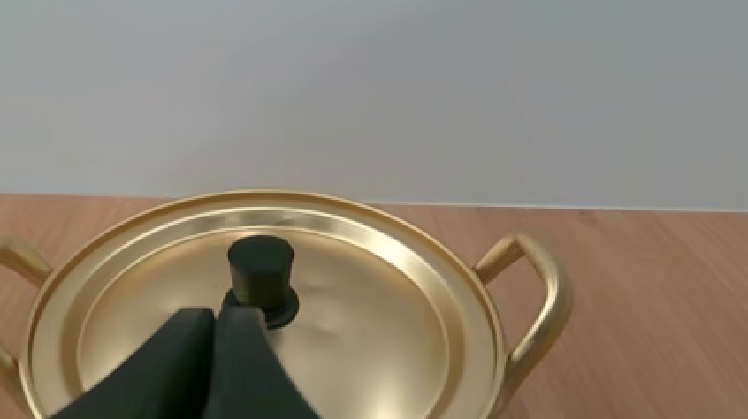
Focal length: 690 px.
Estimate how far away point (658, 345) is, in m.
0.34
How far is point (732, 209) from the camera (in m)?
0.45
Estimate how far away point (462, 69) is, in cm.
40.6
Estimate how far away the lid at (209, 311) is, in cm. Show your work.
True span ≈ 16.7 cm
Edge pixels: (46, 284), (502, 362)
Apparent span = √((502 - 46)² + (362 - 284)²) = 463 px
Distance = focal length × true span / apparent span = 690 × 16.7 / 463 = 24.9 cm
